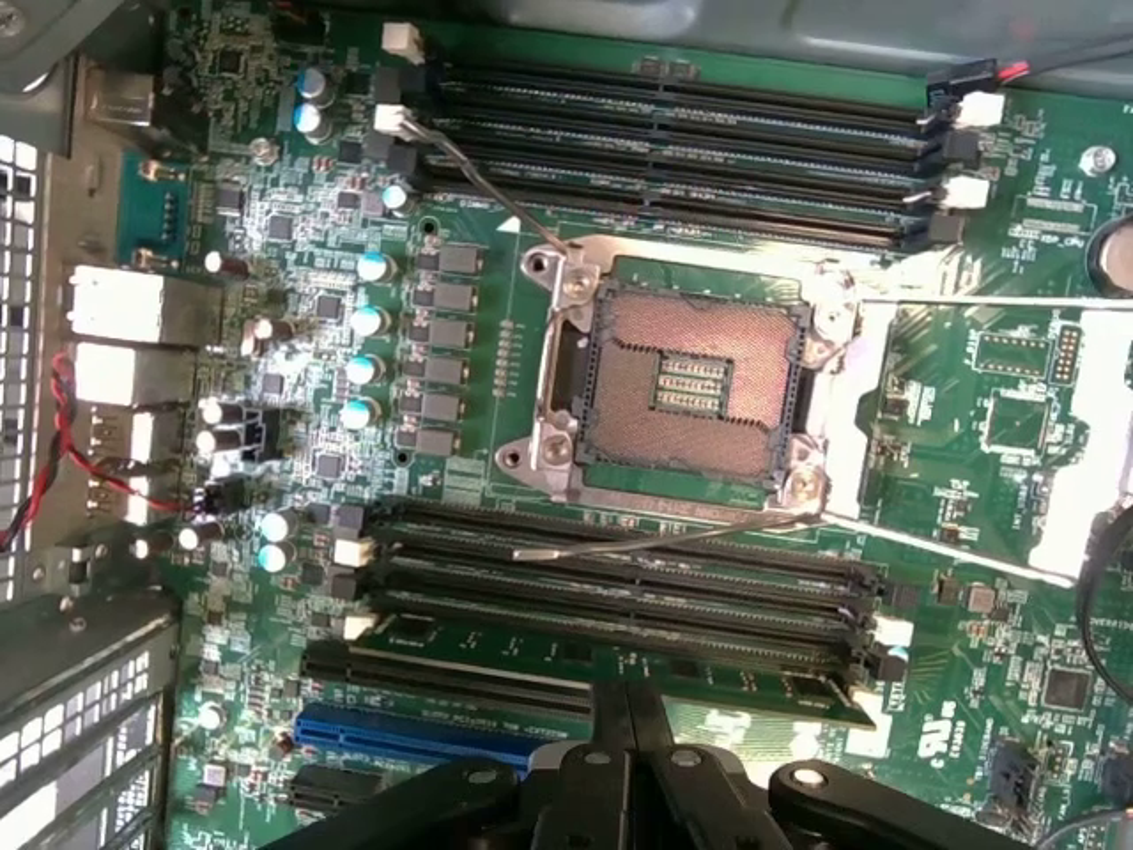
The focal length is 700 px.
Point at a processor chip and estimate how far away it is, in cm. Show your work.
Location: (694, 376)
Opposite edges: (592, 373), (794, 397)
Apparent size = sqrt((794 - 592)**2 + (397 - 373)**2) = 203 px
Physical size ~ 5.7 cm
Distance = focal length * physical size / apparent size = 700 * 5.7 / 203 = 19.7 cm
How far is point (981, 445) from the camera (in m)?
0.196
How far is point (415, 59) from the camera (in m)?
0.182
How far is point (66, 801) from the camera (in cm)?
17.7
